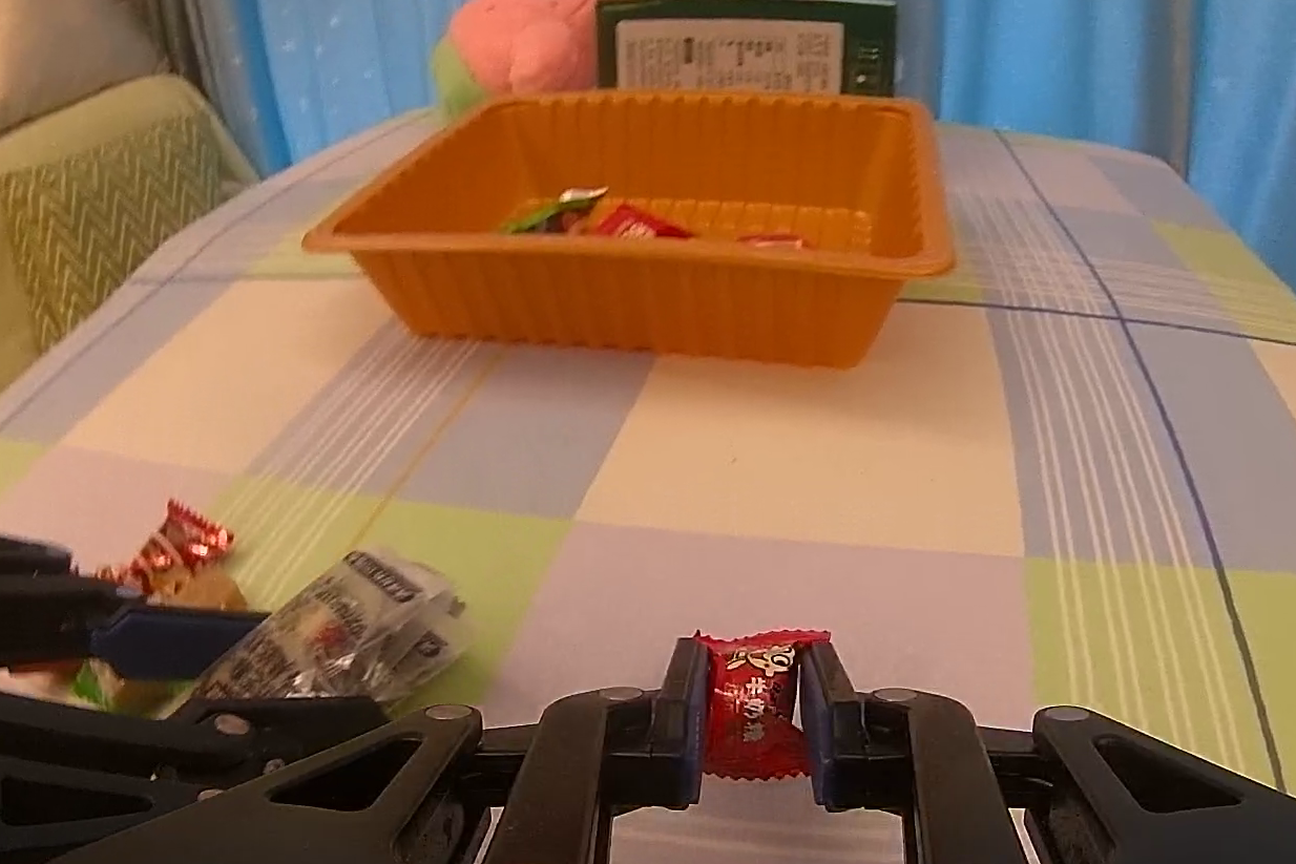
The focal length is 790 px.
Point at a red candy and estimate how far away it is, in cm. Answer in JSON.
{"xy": [752, 672], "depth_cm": 12.7}
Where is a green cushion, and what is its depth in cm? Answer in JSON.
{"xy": [116, 212], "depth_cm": 87.0}
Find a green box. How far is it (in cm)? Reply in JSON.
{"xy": [757, 42], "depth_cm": 46.7}
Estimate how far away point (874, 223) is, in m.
0.422
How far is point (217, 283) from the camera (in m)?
0.411
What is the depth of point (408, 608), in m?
0.177
